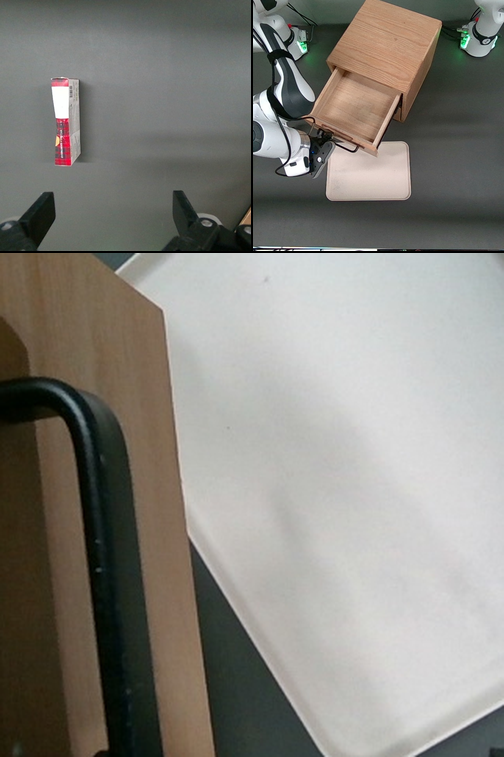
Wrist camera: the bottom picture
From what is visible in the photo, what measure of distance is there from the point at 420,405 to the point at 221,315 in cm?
15.0

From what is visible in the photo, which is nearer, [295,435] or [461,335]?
[461,335]

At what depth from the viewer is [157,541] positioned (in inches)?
8.59

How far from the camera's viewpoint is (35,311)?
189 mm

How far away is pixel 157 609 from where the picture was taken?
209mm

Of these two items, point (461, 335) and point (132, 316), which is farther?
point (461, 335)

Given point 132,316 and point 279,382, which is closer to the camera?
point 132,316

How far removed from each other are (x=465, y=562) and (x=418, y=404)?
0.337 feet

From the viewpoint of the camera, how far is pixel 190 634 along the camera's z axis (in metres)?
0.224

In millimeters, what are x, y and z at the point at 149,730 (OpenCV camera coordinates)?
(-22, 50, 134)

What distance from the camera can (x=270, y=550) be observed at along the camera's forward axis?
0.403 metres

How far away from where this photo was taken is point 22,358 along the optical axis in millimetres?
178

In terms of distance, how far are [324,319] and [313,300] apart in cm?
1.5

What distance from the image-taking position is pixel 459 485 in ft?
1.178

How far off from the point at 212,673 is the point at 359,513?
0.497 feet

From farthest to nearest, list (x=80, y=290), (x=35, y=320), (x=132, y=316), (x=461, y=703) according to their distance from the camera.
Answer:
(x=461, y=703) → (x=132, y=316) → (x=80, y=290) → (x=35, y=320)

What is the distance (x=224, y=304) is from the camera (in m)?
0.424

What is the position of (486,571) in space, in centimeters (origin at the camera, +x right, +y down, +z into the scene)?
(14.2, 4.0, 35.0)

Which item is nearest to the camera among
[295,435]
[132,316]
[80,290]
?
[80,290]

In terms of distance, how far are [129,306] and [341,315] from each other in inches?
7.58

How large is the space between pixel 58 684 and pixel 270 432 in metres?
0.269

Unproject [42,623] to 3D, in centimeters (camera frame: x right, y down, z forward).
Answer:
(-5.3, 3.1, 16.3)

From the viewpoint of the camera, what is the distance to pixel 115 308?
228mm
